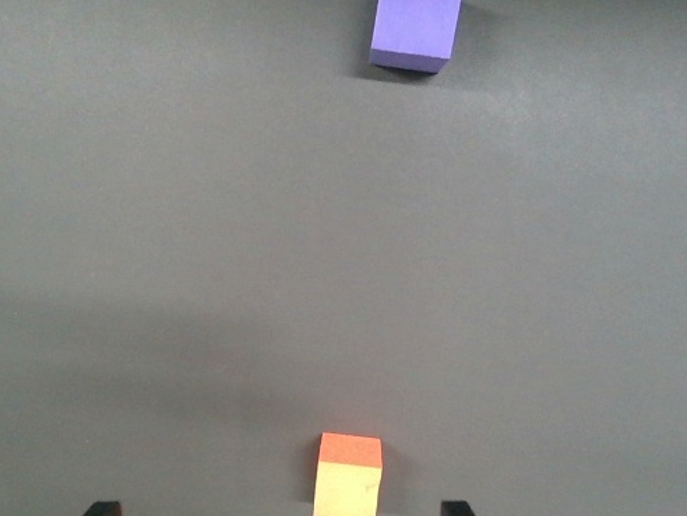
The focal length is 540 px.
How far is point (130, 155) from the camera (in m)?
0.506
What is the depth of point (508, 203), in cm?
49.0
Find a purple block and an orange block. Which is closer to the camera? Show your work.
Purple block: pixel (416, 30), depth ≈ 41.1 cm
Orange block: pixel (348, 481), depth ≈ 50.7 cm
Compare the depths: 41.1 < 50.7
Closer to the camera: purple block
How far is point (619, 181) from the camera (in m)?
0.476
